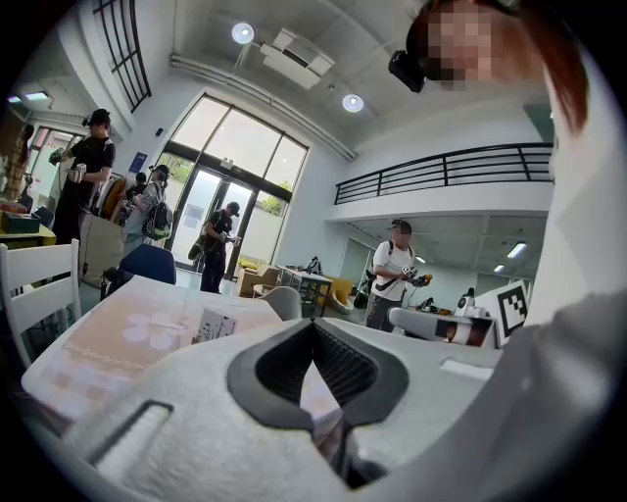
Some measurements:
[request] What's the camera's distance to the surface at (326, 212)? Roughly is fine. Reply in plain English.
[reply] Maybe 4.5 m.
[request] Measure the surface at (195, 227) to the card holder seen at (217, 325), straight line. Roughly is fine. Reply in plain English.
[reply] It's about 3.7 m.
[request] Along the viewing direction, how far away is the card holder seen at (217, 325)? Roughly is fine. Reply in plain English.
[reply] Depth: 0.3 m.
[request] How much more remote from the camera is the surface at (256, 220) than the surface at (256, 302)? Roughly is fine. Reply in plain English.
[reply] I'd say 2.9 m.
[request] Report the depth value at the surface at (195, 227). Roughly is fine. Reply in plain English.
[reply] It's about 2.9 m away.
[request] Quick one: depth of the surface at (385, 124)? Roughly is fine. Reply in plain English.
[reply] I'd estimate 3.5 m.
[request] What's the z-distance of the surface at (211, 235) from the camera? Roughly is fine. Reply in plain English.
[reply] It's 2.1 m away.
